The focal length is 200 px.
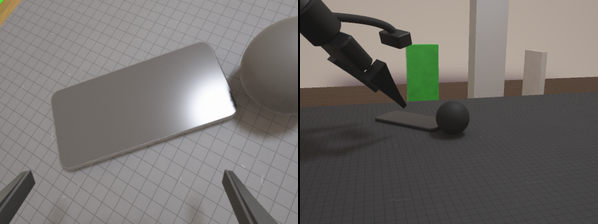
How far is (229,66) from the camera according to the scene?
0.180 m

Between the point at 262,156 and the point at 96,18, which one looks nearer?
the point at 262,156

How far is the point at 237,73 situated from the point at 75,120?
0.152m

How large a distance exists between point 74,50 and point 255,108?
7.30 inches

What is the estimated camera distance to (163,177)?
0.533 feet

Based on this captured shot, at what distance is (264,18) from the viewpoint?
18.8 cm

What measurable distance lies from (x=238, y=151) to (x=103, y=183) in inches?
4.51

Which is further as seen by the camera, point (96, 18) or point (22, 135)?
point (96, 18)

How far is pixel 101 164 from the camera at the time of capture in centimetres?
17.3

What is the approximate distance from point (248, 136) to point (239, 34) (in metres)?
0.098

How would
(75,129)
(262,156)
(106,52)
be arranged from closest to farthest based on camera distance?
(262,156), (75,129), (106,52)

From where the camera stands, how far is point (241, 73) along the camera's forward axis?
0.145 m

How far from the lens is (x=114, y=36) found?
0.208 m

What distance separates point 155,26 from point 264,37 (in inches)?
4.33

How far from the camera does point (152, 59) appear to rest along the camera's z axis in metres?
0.184

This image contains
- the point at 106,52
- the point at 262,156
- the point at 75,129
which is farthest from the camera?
the point at 106,52

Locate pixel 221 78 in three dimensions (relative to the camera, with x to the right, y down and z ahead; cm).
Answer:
(6.2, -2.9, 17.0)

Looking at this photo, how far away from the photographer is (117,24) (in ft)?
0.693

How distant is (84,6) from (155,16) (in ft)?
0.276

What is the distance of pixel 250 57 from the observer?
0.432 ft

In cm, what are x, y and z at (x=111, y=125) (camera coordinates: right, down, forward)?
(-3.3, 1.2, 17.2)

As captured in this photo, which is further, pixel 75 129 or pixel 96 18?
pixel 96 18

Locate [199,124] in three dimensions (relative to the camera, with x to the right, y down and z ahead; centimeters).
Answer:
(4.1, 1.0, 16.2)
